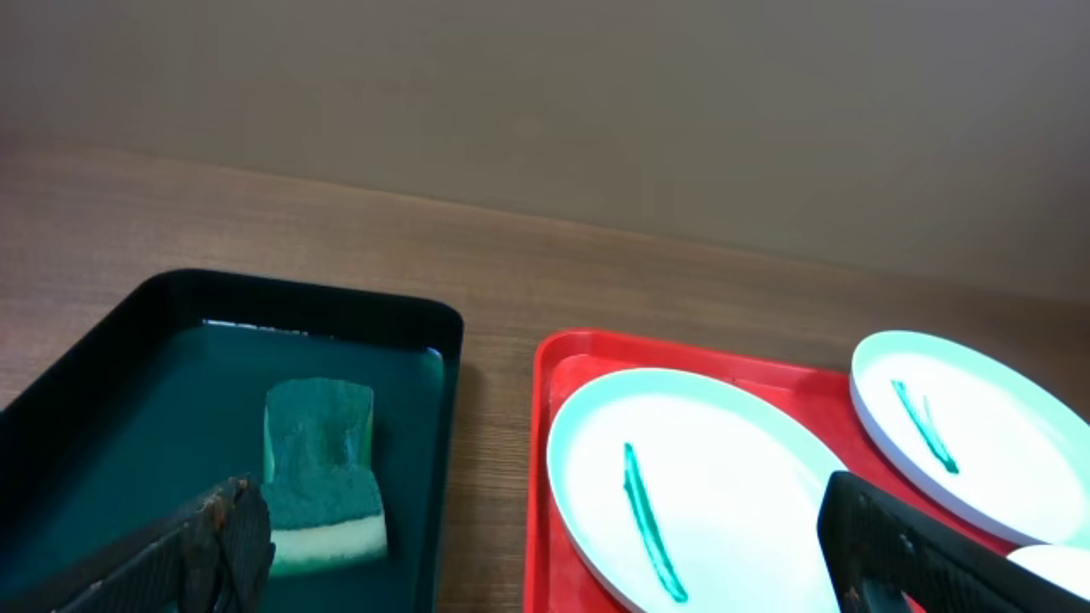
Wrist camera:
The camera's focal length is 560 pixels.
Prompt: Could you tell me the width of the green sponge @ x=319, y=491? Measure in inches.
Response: The breadth of the green sponge @ x=319, y=491 is about 1.7 inches.

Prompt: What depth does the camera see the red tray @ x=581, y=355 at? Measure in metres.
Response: Measured from the camera, the red tray @ x=581, y=355 is 0.403 metres away.

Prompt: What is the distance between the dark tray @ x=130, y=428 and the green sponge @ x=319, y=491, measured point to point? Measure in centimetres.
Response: A string stretched from the dark tray @ x=130, y=428 to the green sponge @ x=319, y=491 would measure 11.8 centimetres.

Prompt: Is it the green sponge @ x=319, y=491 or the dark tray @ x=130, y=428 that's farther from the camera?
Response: Comparing how far the green sponge @ x=319, y=491 and the dark tray @ x=130, y=428 are from the camera, the farther is the dark tray.

